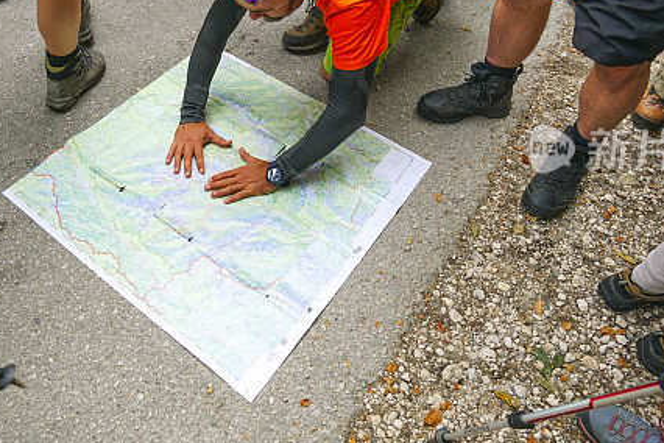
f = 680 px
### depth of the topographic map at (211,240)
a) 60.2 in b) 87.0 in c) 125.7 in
a

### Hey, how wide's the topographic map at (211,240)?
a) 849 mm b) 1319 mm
a

